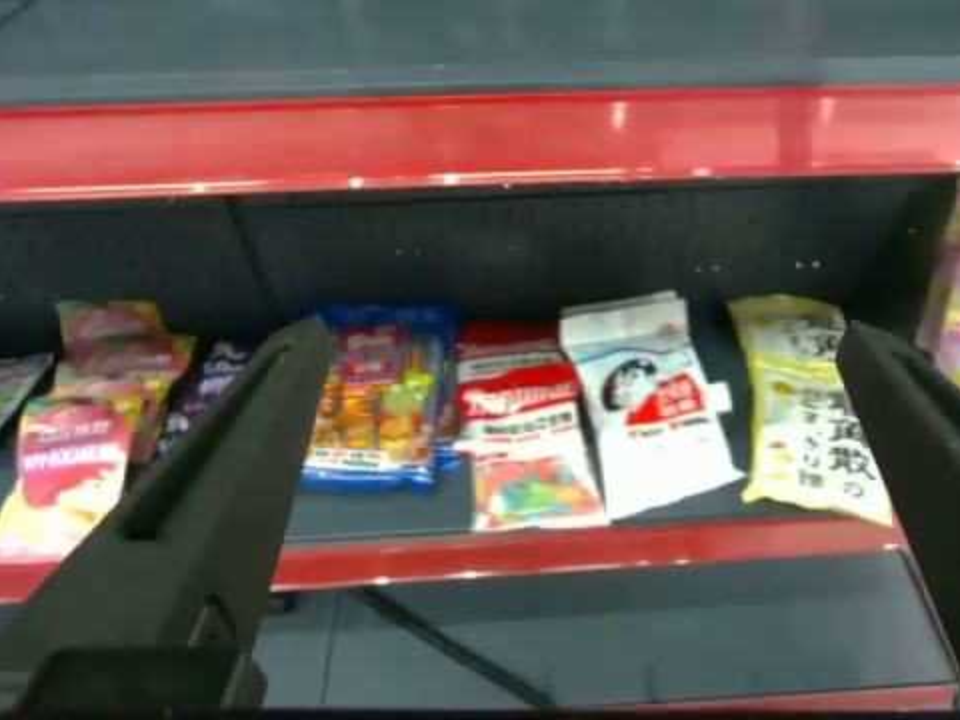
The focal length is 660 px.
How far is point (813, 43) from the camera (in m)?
0.331
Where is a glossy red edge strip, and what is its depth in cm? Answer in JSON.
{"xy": [609, 137], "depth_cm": 30.7}
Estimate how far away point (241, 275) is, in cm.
73.2
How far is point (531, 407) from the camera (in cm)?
64.9
